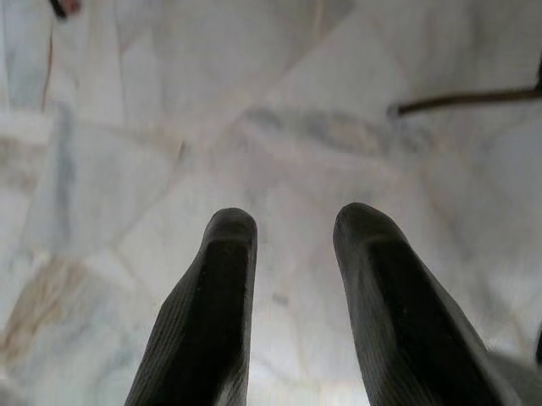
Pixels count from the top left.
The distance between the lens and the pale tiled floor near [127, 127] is 81.9 centimeters.
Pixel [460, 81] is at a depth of 78.2 centimeters.
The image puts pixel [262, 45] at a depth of 80.0 centimeters.
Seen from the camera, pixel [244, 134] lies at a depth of 77.2 centimeters.
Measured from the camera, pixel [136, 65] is 83.1 centimeters away.
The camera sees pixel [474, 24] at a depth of 80.3 centimeters.
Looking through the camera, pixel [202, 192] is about 76.3 centimeters away.
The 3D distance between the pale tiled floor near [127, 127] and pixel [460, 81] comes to 78.4 centimeters.
